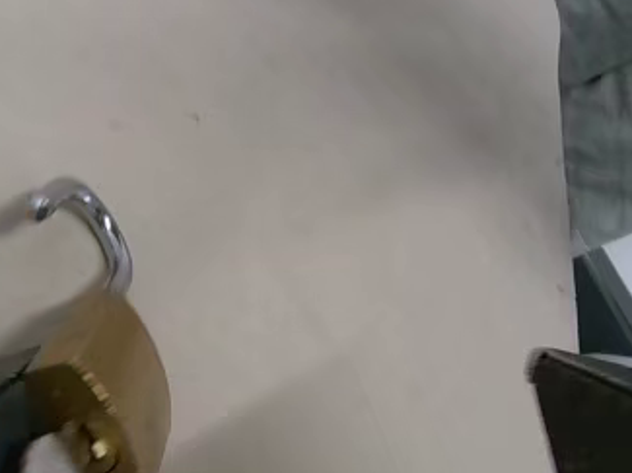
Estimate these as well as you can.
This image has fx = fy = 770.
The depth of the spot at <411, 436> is 15.1 centimetres.
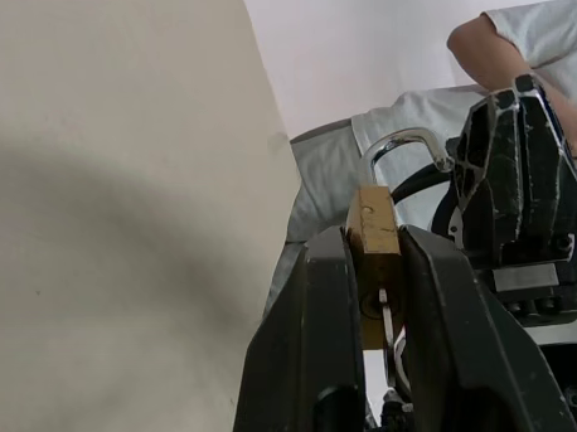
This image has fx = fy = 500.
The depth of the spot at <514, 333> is 6.6 centimetres.
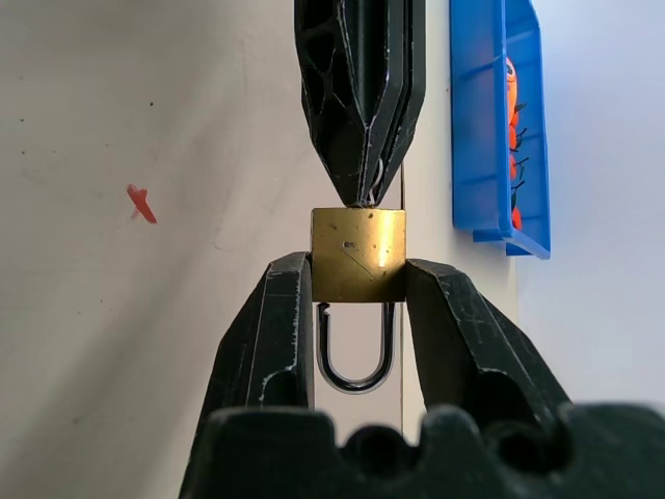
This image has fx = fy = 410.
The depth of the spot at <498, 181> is 38.6 centimetres.
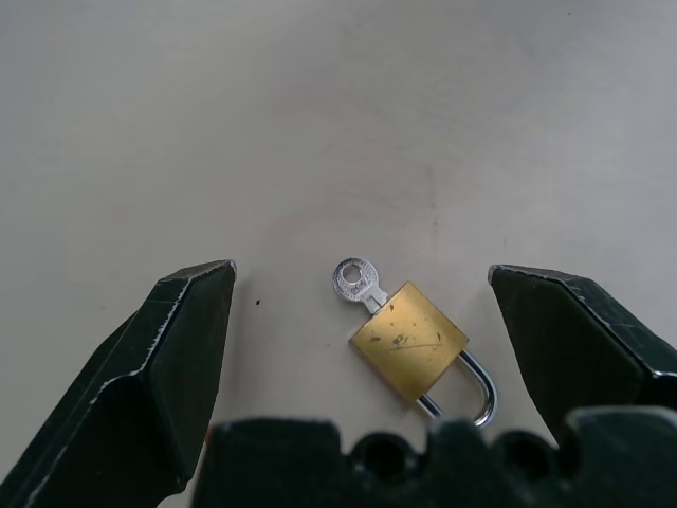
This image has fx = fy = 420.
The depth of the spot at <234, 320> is 11.2 centimetres.
